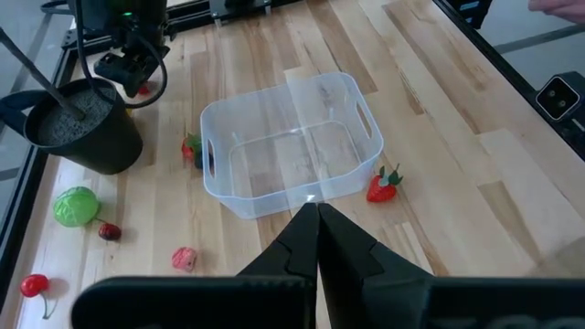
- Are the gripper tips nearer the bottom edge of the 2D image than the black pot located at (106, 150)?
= yes
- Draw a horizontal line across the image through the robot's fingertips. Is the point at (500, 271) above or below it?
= below
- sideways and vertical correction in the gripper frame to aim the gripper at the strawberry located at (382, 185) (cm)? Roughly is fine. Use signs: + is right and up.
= +9, -8
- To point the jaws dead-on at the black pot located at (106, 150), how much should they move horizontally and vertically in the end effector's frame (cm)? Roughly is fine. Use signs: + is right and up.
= -26, -5
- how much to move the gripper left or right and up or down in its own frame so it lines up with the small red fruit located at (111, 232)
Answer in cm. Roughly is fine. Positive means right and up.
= -24, -14
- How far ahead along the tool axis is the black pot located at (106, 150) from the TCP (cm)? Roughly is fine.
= 27
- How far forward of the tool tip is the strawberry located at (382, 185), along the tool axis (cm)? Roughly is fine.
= 22
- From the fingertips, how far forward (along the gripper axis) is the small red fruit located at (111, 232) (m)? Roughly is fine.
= 0.22
